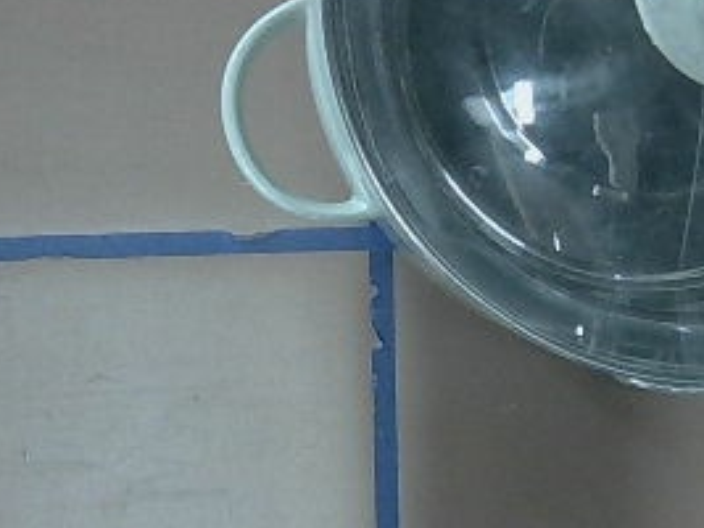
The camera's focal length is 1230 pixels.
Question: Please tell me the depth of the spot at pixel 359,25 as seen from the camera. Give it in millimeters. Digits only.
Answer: 373

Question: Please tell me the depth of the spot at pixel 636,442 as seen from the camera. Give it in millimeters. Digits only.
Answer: 510

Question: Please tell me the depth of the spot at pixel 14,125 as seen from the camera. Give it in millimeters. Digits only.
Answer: 503

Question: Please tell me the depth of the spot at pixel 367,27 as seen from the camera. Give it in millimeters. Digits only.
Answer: 376

